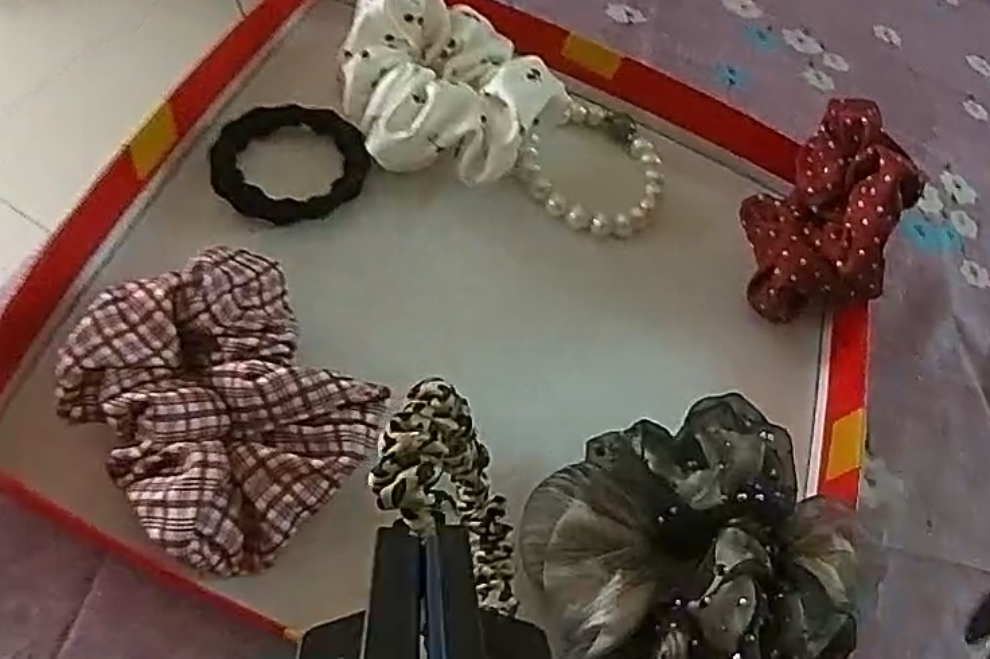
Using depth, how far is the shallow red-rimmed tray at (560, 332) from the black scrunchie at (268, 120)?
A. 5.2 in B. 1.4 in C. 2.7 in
A
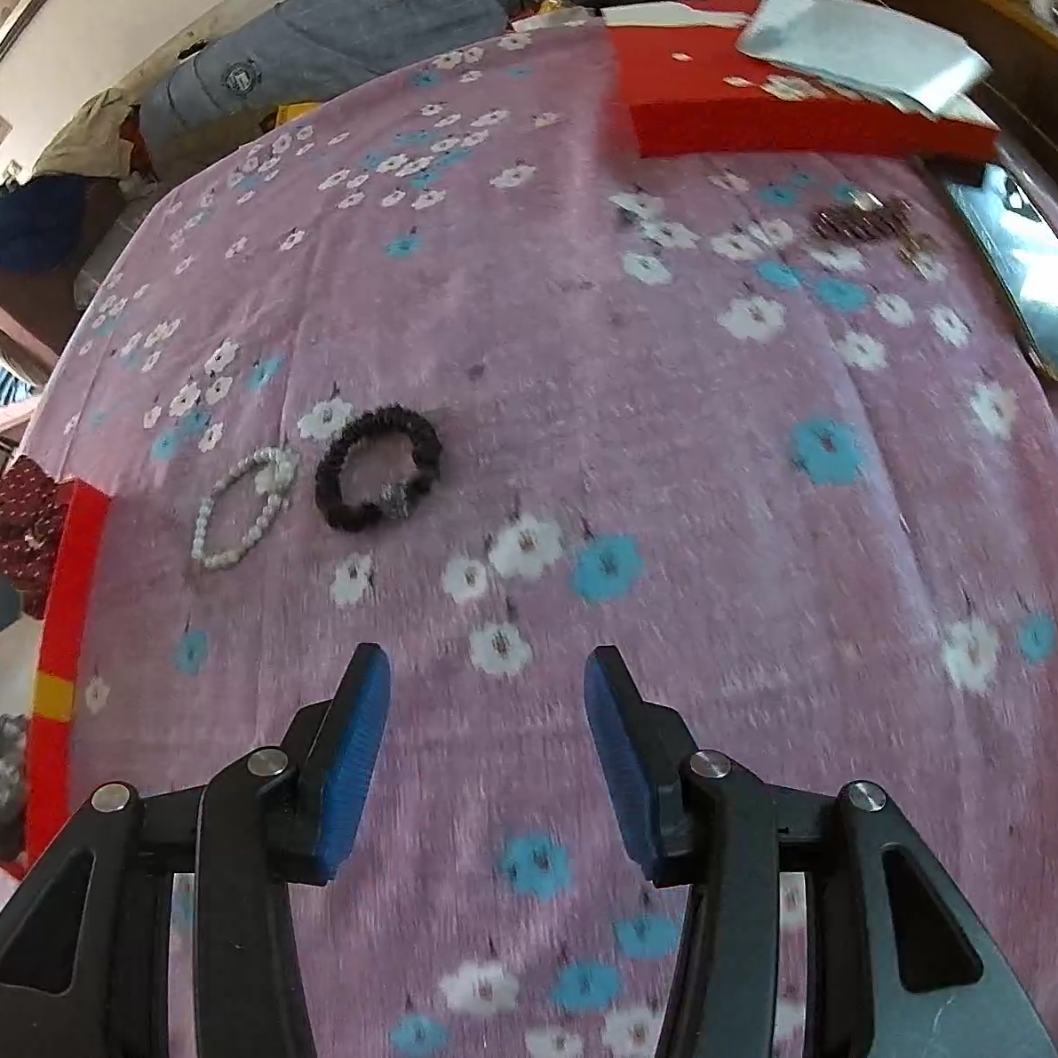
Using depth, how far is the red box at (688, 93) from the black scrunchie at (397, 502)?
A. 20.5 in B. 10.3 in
B
